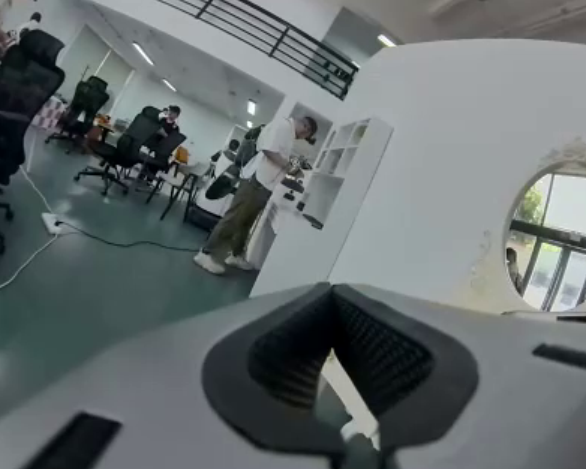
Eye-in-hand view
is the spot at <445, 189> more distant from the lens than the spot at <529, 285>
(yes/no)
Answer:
yes
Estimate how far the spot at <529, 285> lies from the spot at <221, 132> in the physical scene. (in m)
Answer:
About 8.59 metres, straight-line.
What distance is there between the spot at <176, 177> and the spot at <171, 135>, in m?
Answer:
Best guess: 0.98 metres.
